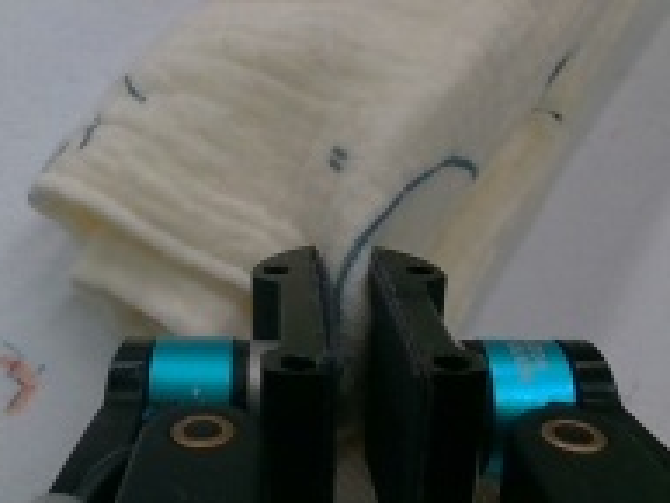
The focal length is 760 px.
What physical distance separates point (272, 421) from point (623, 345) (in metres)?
0.086

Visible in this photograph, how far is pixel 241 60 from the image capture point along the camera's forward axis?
0.386 feet

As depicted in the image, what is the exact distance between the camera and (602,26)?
18.1 cm

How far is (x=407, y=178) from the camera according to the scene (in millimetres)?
116

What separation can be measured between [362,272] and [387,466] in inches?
1.10

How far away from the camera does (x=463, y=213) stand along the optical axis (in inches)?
5.59

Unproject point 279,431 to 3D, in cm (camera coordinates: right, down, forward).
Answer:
(-0.6, 1.9, 7.7)

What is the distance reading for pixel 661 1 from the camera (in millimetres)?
198

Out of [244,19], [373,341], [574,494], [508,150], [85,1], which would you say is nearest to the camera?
[574,494]

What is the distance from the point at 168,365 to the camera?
3.20 inches

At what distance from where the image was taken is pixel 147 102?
4.57 inches

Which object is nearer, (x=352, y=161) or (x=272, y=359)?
(x=272, y=359)

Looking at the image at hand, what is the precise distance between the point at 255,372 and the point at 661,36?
15.4cm

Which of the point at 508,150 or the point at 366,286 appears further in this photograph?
the point at 508,150

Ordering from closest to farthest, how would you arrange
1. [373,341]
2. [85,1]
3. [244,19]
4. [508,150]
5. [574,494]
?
[574,494] < [373,341] < [244,19] < [508,150] < [85,1]

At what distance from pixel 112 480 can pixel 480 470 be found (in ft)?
0.124

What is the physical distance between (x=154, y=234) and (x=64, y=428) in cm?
4.0

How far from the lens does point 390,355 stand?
0.287 feet

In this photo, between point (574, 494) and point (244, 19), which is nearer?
point (574, 494)

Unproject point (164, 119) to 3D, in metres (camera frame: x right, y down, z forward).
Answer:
(-0.026, -0.020, 0.113)

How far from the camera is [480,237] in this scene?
0.145m

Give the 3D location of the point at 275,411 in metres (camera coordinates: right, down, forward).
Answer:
(-0.006, 0.016, 0.077)

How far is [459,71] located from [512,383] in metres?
0.061
